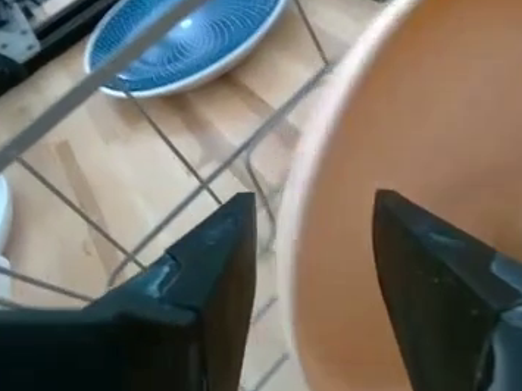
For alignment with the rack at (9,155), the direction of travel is left.
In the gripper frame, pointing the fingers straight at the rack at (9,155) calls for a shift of 135 millimeters to the left and 31 millimeters down.
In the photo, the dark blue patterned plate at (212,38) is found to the left of the gripper.
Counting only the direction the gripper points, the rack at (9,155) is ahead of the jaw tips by 114 millimeters.
